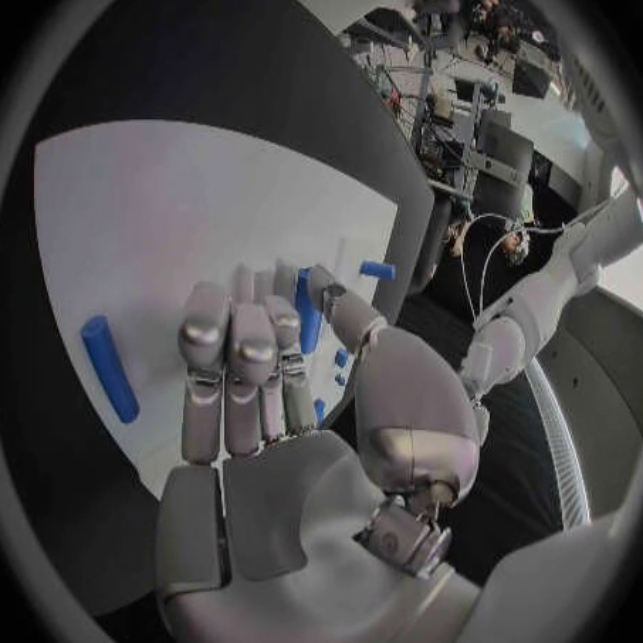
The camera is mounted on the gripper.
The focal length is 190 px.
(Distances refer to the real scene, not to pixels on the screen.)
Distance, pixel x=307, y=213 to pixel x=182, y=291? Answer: 4.3 in or so.
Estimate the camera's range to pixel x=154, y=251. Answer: Approximately 3.0 in.
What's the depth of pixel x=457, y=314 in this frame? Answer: Pixel x=457, y=314 sits about 100.3 in away.
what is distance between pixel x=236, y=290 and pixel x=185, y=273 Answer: My estimate is 1.6 in.
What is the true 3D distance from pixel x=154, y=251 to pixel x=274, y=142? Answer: Around 3.7 in, point to point.
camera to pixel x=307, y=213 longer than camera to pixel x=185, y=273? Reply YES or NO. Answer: YES.
